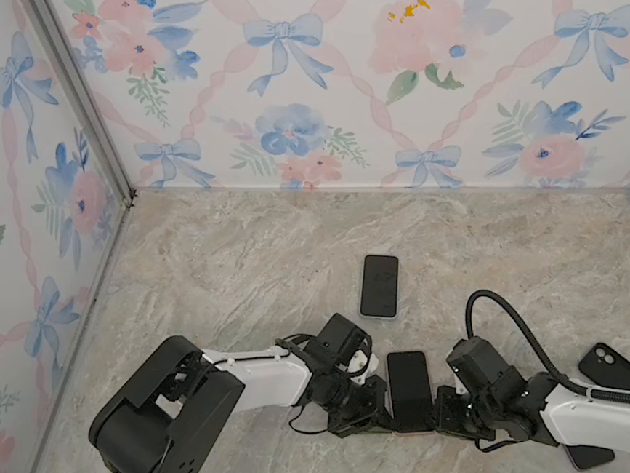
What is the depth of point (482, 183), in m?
1.259
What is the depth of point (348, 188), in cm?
126.0
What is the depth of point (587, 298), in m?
1.056
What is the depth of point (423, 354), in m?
0.971
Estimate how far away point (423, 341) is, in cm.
100.0
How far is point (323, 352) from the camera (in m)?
0.762
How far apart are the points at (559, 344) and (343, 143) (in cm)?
59.6
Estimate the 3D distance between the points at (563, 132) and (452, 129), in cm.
23.6
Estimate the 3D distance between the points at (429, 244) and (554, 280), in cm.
25.8
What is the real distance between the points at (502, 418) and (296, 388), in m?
0.261
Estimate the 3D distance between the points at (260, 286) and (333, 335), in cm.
33.8
